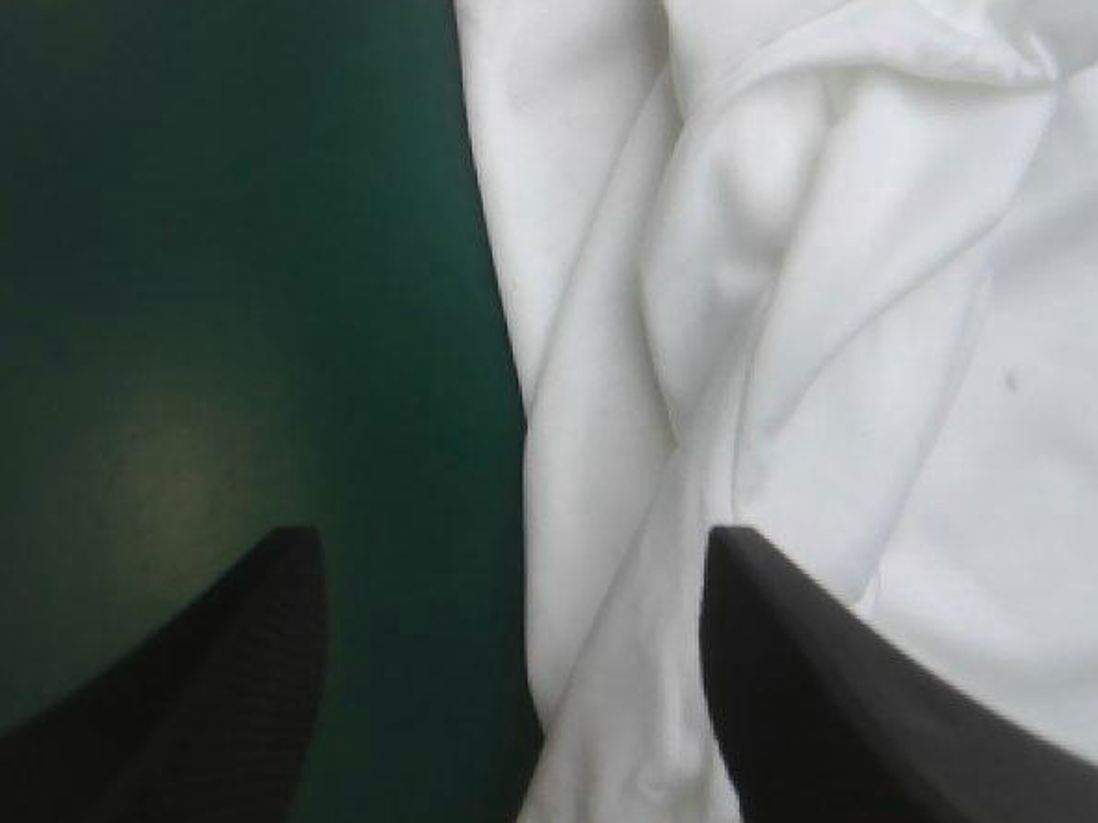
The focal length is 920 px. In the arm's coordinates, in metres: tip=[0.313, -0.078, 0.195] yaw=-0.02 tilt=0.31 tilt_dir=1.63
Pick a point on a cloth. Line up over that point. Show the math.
Cloth: at (797, 190)
Where the gripper would land: (528, 446)
Offset right in the picture ≈ 0.063 m
Offset up in the picture ≈ 0.060 m
Picture right, in the arm's axes = (cos(yaw), sin(yaw)) = (cos(-0.02), sin(-0.02)) = (1.000, -0.020)
Picture up, in the arm's axes = (-sin(yaw), cos(yaw)) = (0.020, 1.000)
Move = offset right · picture right + offset up · picture up = 0.063 · (1.000, -0.020) + 0.060 · (0.020, 1.000) = (0.064, 0.059) m
Goal = tip + move = (0.313, -0.078) + (0.064, 0.059) = (0.377, -0.019) m
Length of the move = √(0.064² + 0.059²) = 0.087 m
Lined up to begin with (within 0.02 m)? 0.087 ≥ 0.02, so no
